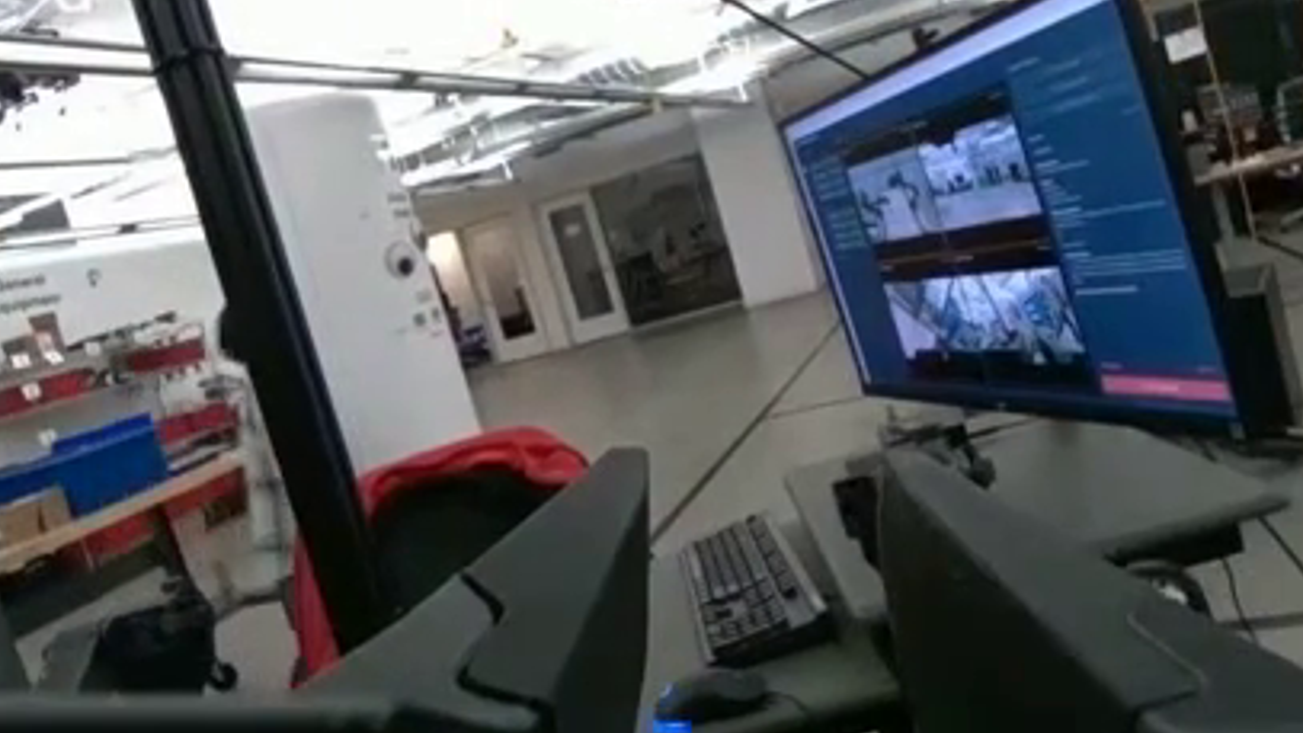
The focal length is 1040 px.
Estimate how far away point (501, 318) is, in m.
5.892
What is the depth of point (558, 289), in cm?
594.2
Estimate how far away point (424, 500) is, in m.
1.878
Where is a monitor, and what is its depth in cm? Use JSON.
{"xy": [990, 164], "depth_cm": 108.7}
